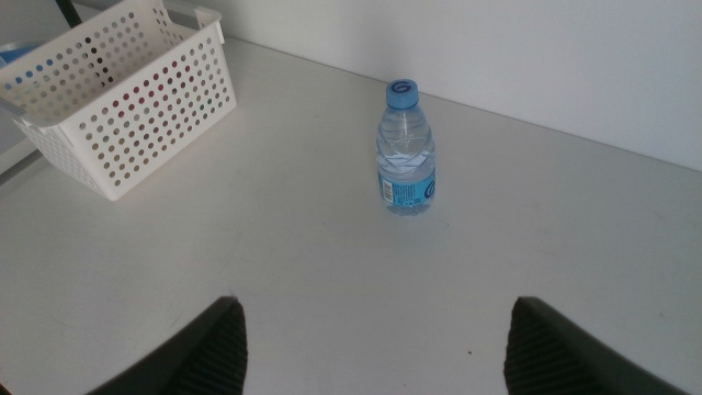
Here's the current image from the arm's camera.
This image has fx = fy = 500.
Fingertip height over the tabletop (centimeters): 34.7
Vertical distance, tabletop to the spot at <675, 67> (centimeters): 12.1
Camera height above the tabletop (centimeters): 45.5
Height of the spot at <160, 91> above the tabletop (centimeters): 11.0
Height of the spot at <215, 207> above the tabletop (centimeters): 0.0
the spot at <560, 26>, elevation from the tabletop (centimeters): 14.4
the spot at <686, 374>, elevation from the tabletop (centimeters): 0.0
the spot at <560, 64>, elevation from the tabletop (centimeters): 9.5
